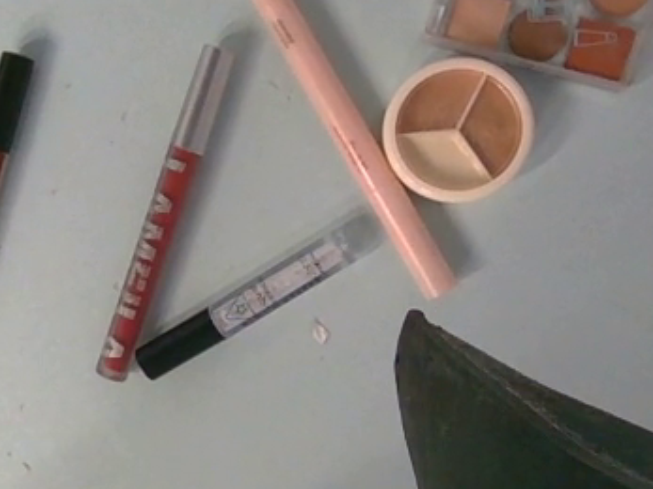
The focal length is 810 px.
How far is point 93,189 from where the picture was taken, in cm?
=> 31.2 cm.
what depth is point 78,373 at
[cm]
=> 31.7 cm.
Quick one: depth of point 286,284, in cm?
=> 30.2 cm.
Is it more than 20 cm from the camera to point 123,104?
=> Yes.
Tell me how far into the scene point 356,27 sits, measured from the camera. [cm]
=> 30.4 cm.
